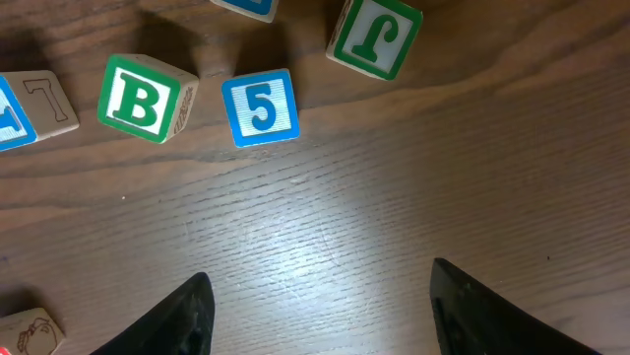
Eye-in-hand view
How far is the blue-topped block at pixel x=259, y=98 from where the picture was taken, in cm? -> Approx. 13.8 cm
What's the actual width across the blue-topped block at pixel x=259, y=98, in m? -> Approx. 0.030 m
